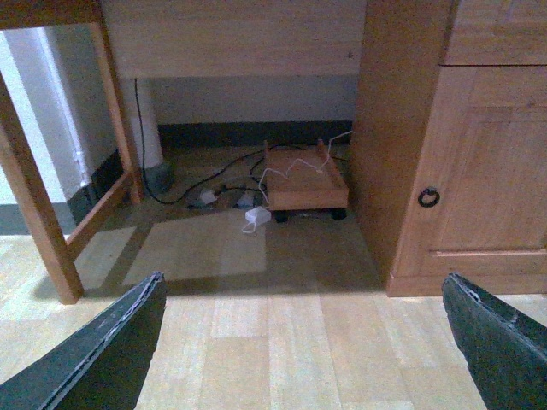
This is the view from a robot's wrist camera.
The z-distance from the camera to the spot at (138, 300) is 8.4 cm.
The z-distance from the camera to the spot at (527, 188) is 66.7 cm.
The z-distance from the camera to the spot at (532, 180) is 65.8 cm.
